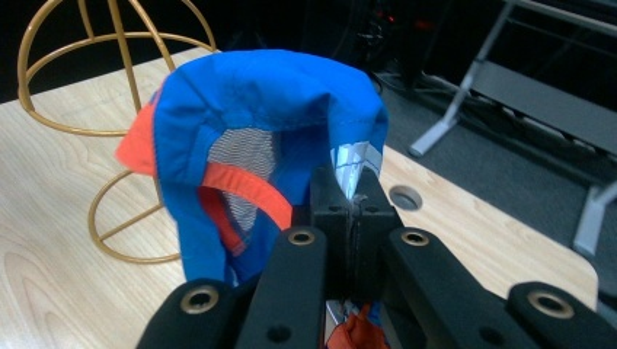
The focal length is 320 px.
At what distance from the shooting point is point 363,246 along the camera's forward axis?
0.263 ft

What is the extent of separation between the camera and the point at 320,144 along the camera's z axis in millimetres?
115

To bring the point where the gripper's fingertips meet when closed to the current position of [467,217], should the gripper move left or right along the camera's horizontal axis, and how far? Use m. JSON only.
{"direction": "right", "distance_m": 0.217}

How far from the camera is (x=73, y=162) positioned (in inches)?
16.39

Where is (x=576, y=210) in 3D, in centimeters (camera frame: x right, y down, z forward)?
(121.8, 15.7, 141.4)

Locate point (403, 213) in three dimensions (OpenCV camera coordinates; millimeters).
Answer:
(133, 52, 434)

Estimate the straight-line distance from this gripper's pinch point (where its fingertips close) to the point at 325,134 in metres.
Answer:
0.02

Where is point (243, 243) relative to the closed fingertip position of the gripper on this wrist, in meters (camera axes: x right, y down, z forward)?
(-0.036, 0.021, 0.023)

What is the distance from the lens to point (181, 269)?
33.2 centimetres

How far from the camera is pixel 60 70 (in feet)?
3.69

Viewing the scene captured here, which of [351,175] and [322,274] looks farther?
[351,175]

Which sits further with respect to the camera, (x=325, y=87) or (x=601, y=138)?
(x=601, y=138)

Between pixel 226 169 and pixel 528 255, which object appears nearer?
pixel 226 169

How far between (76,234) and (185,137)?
33.6 centimetres

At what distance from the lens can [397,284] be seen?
6.8cm

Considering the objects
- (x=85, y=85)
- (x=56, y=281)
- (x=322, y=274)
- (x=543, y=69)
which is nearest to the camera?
(x=322, y=274)

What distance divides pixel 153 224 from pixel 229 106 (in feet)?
1.04

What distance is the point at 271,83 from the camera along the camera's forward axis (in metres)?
0.10

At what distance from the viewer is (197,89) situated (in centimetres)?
9.6

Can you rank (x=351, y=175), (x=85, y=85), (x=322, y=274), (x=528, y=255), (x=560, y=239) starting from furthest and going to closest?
(x=560, y=239) > (x=85, y=85) > (x=528, y=255) > (x=351, y=175) > (x=322, y=274)

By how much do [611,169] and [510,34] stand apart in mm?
965

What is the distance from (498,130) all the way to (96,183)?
1941mm

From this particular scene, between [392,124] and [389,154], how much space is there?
1.25 meters

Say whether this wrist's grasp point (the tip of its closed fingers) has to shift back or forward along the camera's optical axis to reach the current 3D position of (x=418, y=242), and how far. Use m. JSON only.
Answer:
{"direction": "back", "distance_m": 0.040}

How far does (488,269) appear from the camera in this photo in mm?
386

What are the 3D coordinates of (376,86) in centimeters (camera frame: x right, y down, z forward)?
(43.2, -55.6, 197.3)

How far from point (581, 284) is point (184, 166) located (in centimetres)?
49.7
